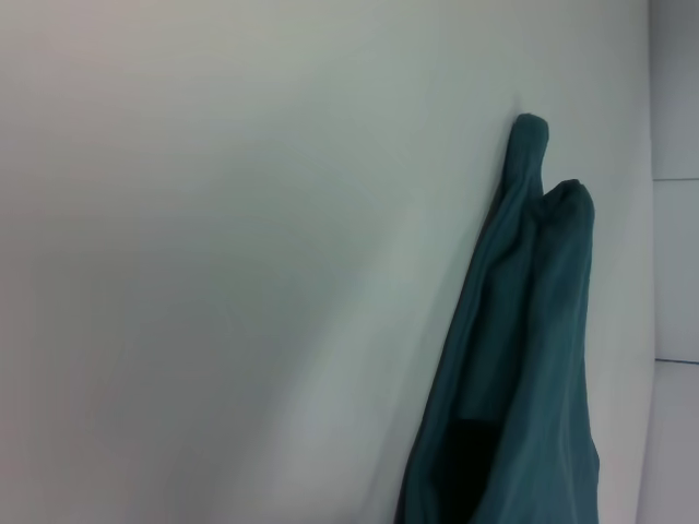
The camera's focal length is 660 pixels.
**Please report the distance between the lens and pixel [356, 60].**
Roughly 167 millimetres from the viewpoint.

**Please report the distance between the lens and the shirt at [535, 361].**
Roughly 235 millimetres from the viewpoint.

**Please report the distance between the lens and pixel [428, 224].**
Roughly 216 millimetres from the viewpoint.

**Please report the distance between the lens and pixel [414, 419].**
Roughly 210 millimetres from the viewpoint.

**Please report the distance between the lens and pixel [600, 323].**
Roughly 569 millimetres from the viewpoint.

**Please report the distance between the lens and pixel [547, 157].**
Roughly 366 millimetres from the viewpoint.

